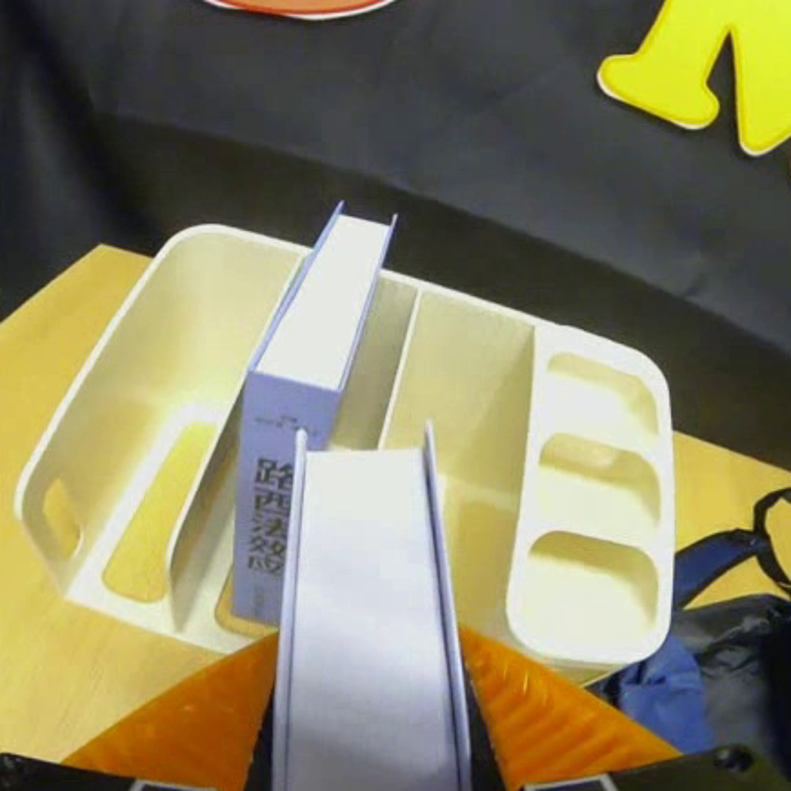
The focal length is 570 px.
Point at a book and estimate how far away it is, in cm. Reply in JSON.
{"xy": [302, 359], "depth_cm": 18.8}
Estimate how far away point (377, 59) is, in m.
0.415
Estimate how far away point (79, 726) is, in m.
0.248
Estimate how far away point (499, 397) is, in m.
0.379
